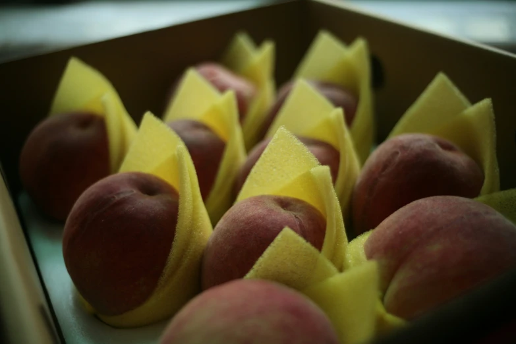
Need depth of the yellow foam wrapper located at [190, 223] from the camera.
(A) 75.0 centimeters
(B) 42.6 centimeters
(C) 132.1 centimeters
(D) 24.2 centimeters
(B) 42.6 centimeters
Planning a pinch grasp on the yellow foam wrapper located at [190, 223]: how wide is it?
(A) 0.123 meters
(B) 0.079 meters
(B) 0.079 meters
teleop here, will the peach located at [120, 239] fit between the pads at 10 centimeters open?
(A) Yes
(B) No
(A) Yes
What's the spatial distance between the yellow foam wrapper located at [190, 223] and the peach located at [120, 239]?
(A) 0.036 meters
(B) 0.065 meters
(A) 0.036 meters
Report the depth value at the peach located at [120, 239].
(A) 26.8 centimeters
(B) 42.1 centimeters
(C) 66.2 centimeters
(B) 42.1 centimeters
